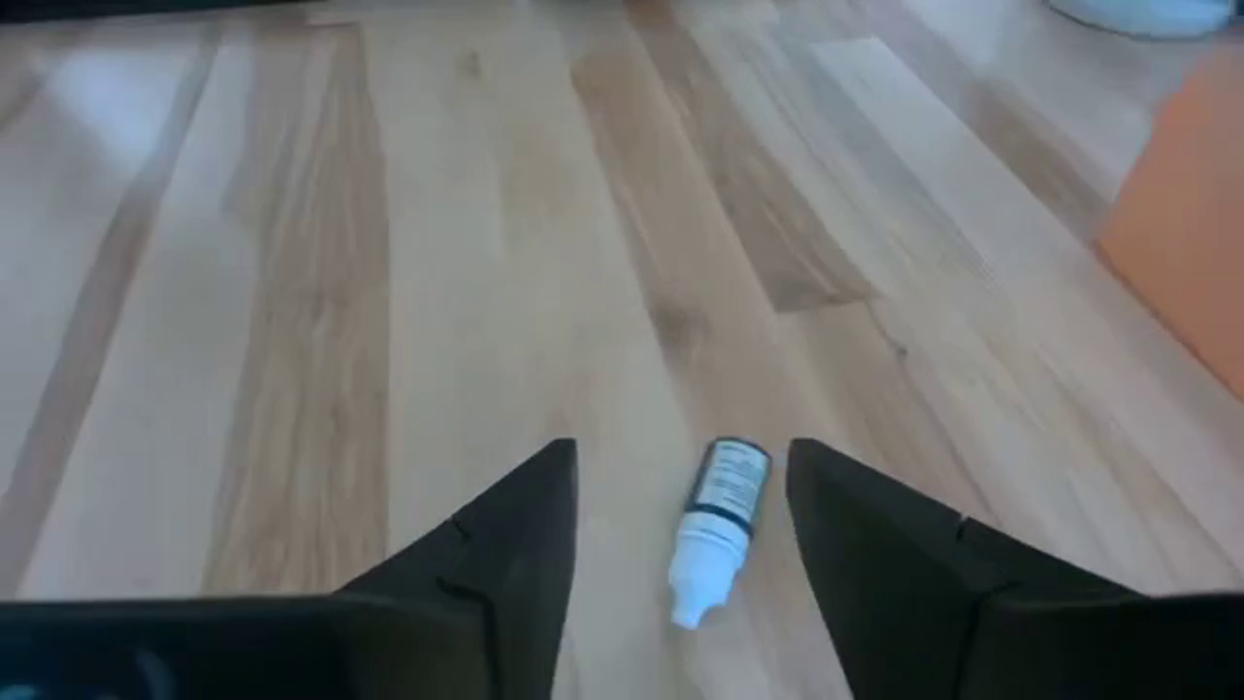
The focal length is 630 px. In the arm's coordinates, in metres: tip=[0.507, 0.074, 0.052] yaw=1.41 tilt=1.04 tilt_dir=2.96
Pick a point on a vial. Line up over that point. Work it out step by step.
Vial: at (720, 514)
Where the gripper would land: (657, 590)
Error right in the picture ≈ 0.014 m
Error up in the picture ≈ 0.012 m
Picture right, in the arm's axes = (cos(yaw), sin(yaw)) = (cos(1.41), sin(1.41)) = (0.160, 0.987)
Picture up, in the arm's axes = (-sin(yaw), cos(yaw)) = (-0.987, 0.160)
Move = error right * picture right + error up * picture up = 0.014 * (0.160, 0.987) + 0.012 * (-0.987, 0.160) = (-0.010, 0.016) m
Goal = tip + move = (0.507, 0.074) + (-0.010, 0.016) = (0.497, 0.090) m
Length of the move = sqrt((-0.010)^2 + 0.016^2) = 0.019 m
Lined up to begin with (within 0.02 m)? 0.019 < 0.02, so yes
